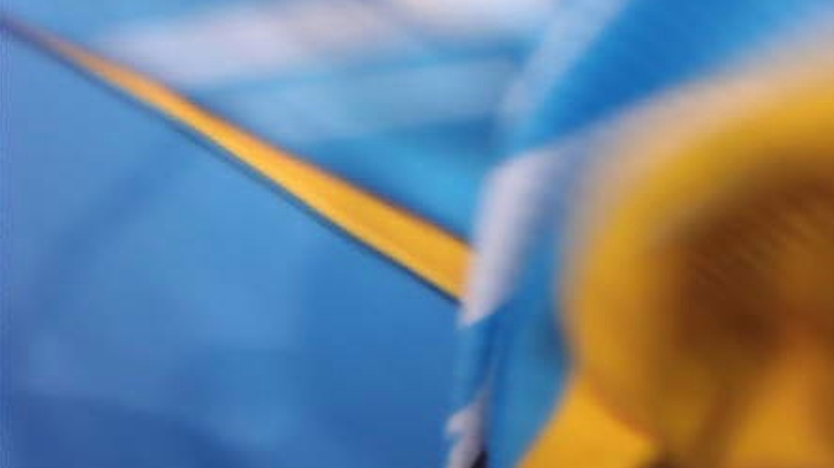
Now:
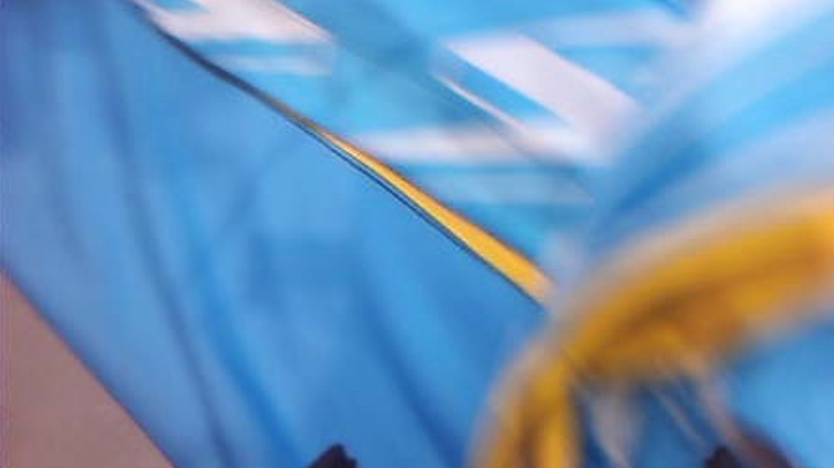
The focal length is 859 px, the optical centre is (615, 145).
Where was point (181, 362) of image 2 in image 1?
out of view
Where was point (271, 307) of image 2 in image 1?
out of view
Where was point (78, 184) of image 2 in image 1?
out of view
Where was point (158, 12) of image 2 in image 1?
out of view
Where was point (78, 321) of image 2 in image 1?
out of view
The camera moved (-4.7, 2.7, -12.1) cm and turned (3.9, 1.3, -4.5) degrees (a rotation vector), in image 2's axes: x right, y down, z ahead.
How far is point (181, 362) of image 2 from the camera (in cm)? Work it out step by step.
Match in image 1: out of view, so can't triangulate
Depth ≈ 27.5 cm
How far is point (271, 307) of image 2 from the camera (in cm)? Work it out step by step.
Match in image 1: out of view, so can't triangulate
Depth ≈ 27.1 cm
